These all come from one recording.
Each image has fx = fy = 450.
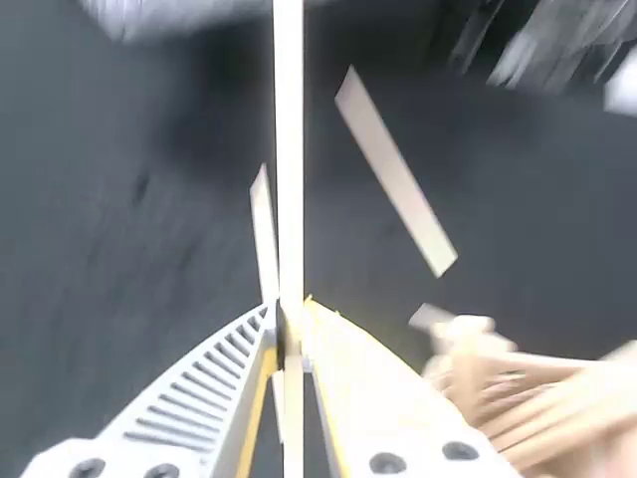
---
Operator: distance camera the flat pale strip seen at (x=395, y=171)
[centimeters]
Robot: approximately 43.1cm
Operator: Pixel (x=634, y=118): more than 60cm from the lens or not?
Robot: no
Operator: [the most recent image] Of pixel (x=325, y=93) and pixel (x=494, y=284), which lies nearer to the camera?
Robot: pixel (x=494, y=284)
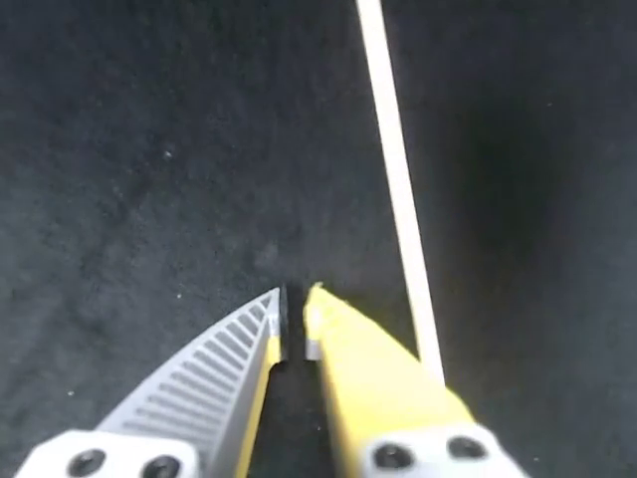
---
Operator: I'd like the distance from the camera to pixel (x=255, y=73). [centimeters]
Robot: approximately 17.1cm
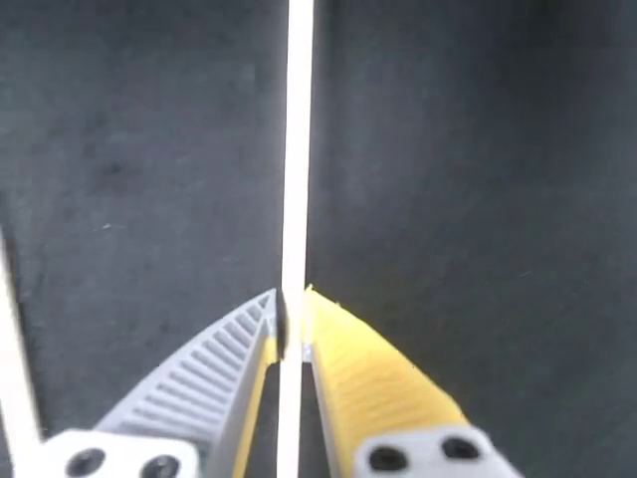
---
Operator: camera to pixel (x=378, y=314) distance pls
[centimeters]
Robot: approximately 19.0cm
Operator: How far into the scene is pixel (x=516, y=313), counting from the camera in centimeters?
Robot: approximately 19.7cm
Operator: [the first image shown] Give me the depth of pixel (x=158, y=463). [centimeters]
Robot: approximately 7.1cm
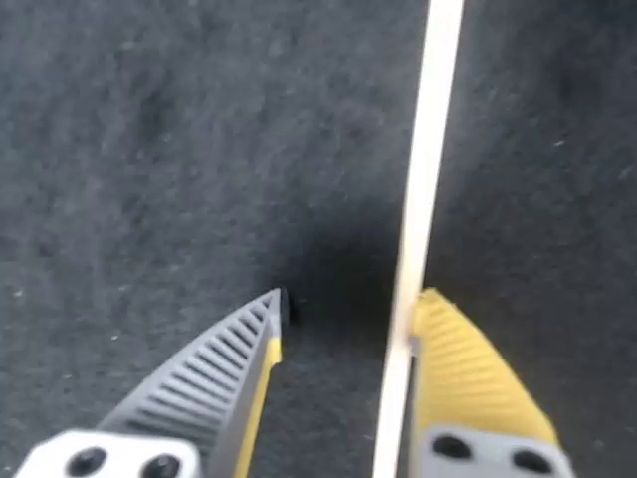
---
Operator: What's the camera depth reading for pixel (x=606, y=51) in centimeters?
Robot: approximately 12.8cm
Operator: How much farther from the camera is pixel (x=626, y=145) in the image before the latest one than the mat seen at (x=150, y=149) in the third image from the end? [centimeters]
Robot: 3.3cm
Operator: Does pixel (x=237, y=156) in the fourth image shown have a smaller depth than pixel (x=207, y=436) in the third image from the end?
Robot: no
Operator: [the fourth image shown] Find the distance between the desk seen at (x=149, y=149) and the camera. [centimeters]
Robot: approximately 14.4cm
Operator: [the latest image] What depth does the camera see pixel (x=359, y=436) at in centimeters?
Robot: approximately 17.3cm
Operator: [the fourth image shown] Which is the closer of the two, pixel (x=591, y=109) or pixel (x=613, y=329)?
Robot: pixel (x=591, y=109)
